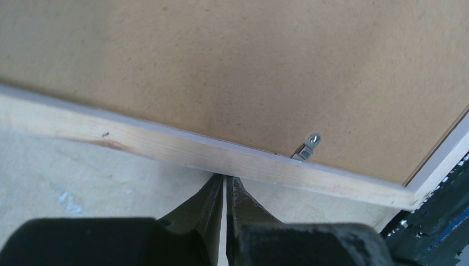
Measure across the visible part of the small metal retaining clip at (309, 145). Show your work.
Actual size ≈ 2.1 cm
Opposite edges: (298, 159), (319, 135)
Size in pixels = sqrt((319 - 298)^2 + (159 - 135)^2) = 32 px
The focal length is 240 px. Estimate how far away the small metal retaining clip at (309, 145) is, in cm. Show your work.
Depth = focal length * actual size / size in pixels = 240 * 2.1 / 32 = 15.8 cm
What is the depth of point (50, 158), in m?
0.123
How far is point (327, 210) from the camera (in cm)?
18.9
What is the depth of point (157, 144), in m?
0.126
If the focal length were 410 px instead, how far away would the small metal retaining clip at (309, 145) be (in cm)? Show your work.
Depth = focal length * actual size / size in pixels = 410 * 2.1 / 32 = 26.9 cm
